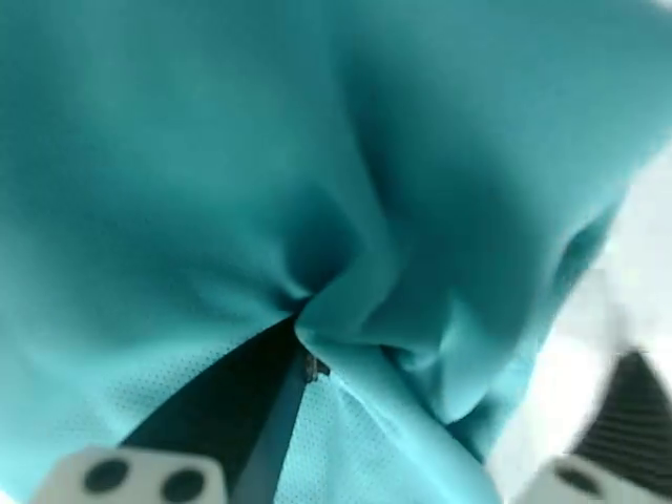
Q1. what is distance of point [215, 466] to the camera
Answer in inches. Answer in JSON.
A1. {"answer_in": 2.9}

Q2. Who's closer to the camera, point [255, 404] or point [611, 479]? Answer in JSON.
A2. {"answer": "point [611, 479]"}

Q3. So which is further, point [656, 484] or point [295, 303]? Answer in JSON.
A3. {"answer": "point [295, 303]"}

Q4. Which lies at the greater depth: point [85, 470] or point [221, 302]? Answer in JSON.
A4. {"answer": "point [221, 302]"}

